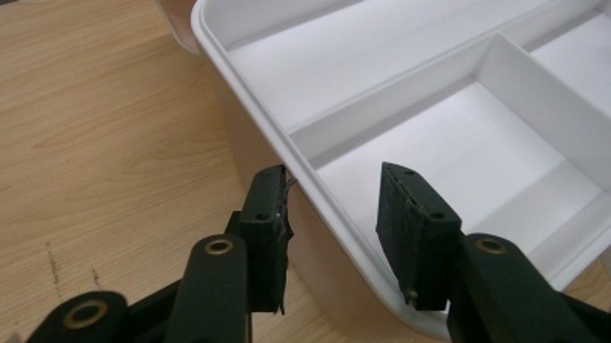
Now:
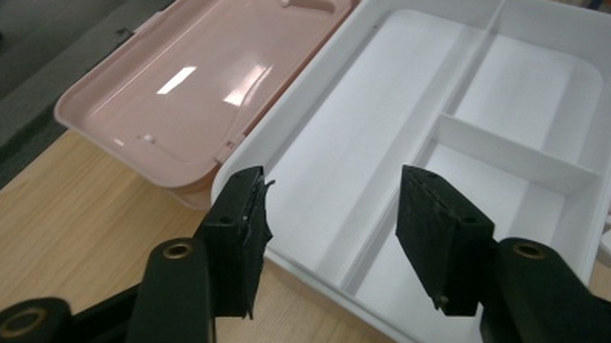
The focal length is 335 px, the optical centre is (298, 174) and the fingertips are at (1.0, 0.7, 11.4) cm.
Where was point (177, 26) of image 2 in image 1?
out of view
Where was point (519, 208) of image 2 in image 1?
[531, 187]
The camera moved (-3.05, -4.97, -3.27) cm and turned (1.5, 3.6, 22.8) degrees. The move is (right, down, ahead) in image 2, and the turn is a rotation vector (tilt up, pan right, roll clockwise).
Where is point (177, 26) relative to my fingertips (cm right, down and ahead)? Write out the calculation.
Same point in image 1: out of view, so can't triangulate
Estimated depth: about 28.3 cm
Right of the camera = (x - centre x) * depth / focal length = (177 - 298) * 28.3 / 335 = -10.2 cm
Down from the camera = (y - centre y) * depth / focal length = (26 - 174) * 28.3 / 335 = -12.5 cm
Offset = (right, down, depth) - fingertips = (-10.2, -12.5, 28.3) - (1.0, 0.7, 11.4) = (-11.2, -13.2, 16.9) cm
If I closed now, would that point be between the fingertips? no
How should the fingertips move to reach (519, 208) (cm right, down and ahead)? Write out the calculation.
Same point in image 1: (531, 187)
Lens distortion: small
With the camera's turn undone = (531, 187) rotated by (-1.5, -3.6, -22.8) degrees = (490, 111)
Disparity in y = 111 - 208 = -97 px
Pixels from centre = 111 - 174 = -63 px
Depth = (focal length * move down - pixels from centre * move ahead) / disparity = (335 * (-4.97) - (-63) * (-3.27)) / (-97) = (-1664.95 - 206.01) / (-97) = -1870.96 / (-97) = 19.3 cm
Right of the camera = (x - centre x) * depth / focal length = (519 - 298) * 19.3 / 335 = 12.7 cm
Down from the camera = (y - centre y) * depth / focal length = (208 - 174) * 19.3 / 335 = 2.0 cm
Offset = (right, down, depth) - fingertips = (12.7, 2.0, 19.3) - (1.0, 0.7, 11.4) = (11.7, 1.3, 7.9) cm
If I closed now, would that point be between the fingertips? no
